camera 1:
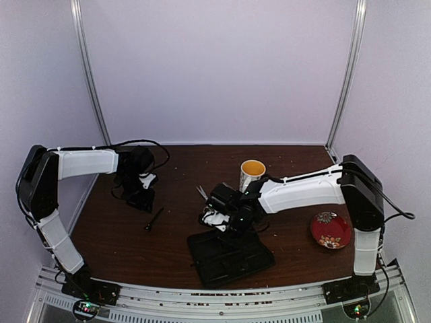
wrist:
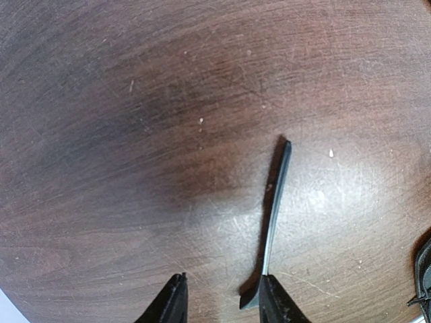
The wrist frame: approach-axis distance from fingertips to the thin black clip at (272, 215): 39 millimetres
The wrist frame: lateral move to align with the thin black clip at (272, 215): 28 millimetres right
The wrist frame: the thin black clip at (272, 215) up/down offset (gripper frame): 11 millimetres up
